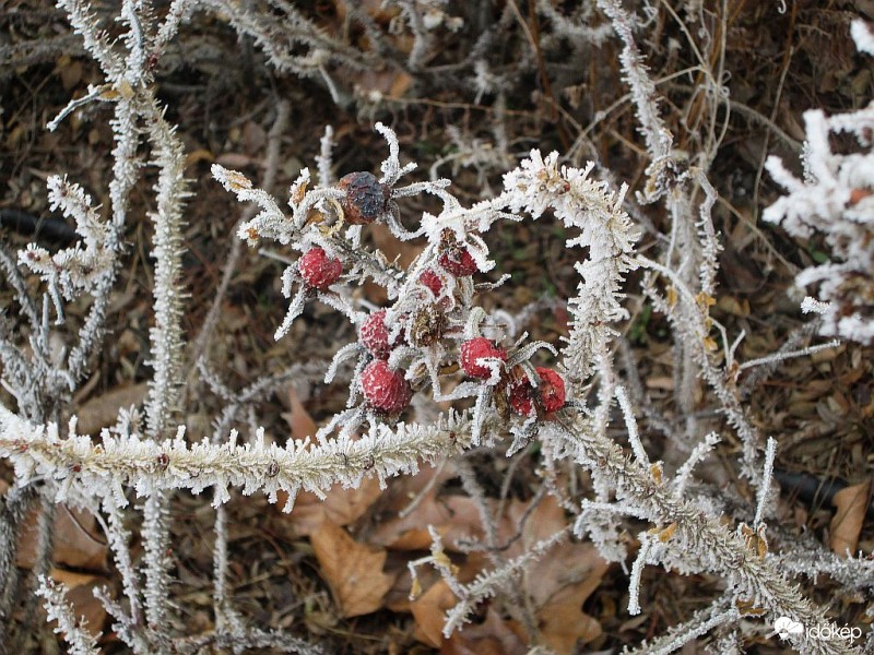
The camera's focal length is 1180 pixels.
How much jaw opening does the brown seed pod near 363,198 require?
approximately 1.6 centimetres
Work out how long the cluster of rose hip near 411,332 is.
approximately 8.9 centimetres
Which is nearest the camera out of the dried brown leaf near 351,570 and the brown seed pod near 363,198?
the brown seed pod
